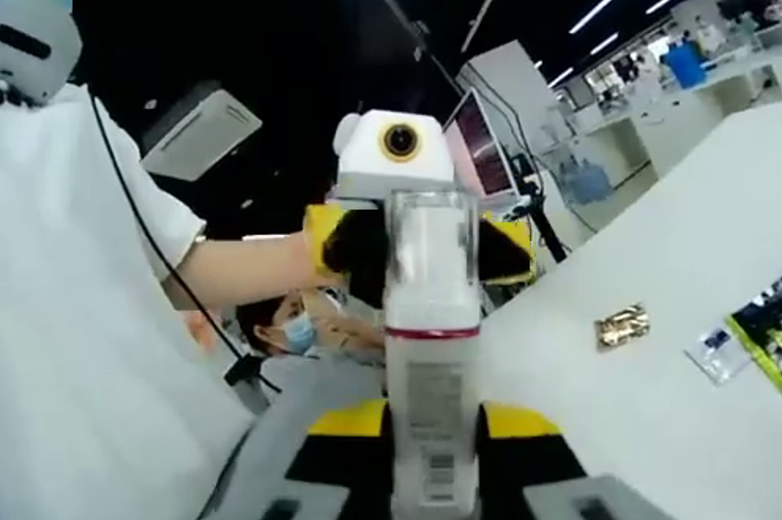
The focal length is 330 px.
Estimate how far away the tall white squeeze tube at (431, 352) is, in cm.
10.4
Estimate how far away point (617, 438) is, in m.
0.204
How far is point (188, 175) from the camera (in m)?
2.471
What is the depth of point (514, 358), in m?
0.413
